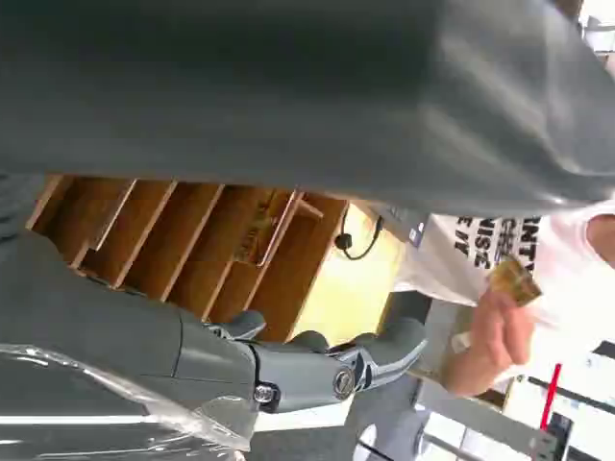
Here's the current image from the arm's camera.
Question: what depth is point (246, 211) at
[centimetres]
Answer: 26.7 cm

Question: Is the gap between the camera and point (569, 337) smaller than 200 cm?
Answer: yep

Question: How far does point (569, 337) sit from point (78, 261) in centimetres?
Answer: 83.2 cm

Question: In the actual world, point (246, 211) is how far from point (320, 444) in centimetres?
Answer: 229.7 cm

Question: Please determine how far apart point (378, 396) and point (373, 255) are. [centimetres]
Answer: 239.0 cm

